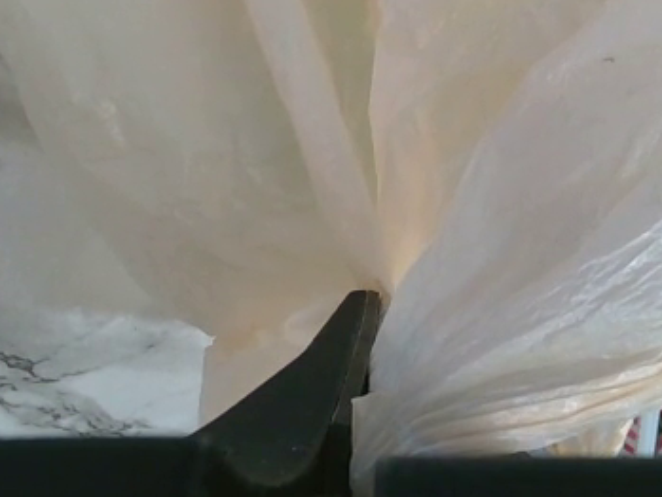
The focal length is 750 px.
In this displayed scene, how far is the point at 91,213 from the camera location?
0.266m

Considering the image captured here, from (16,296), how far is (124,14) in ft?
0.331

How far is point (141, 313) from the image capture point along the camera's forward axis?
291mm

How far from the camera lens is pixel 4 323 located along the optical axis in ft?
0.850

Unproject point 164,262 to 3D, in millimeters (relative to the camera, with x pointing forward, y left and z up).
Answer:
(277, 60, -5)

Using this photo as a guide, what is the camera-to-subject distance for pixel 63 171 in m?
0.257

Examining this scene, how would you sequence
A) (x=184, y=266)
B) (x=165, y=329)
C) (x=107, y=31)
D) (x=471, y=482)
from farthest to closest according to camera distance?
(x=165, y=329) → (x=184, y=266) → (x=107, y=31) → (x=471, y=482)

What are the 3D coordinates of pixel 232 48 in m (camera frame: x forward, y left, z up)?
(0.262, 0.034, 0.070)

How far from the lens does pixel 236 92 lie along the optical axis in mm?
264

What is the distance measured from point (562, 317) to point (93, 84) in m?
0.189

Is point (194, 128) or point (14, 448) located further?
point (194, 128)

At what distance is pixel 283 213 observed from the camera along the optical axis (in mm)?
263

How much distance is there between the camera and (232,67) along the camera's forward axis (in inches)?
10.35

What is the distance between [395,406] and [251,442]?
0.063 ft

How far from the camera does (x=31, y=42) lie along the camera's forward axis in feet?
0.782

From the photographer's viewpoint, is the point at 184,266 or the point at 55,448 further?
the point at 184,266

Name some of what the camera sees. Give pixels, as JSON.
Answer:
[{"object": "plastic bag", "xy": [588, 84]}]

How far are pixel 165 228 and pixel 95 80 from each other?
0.055m
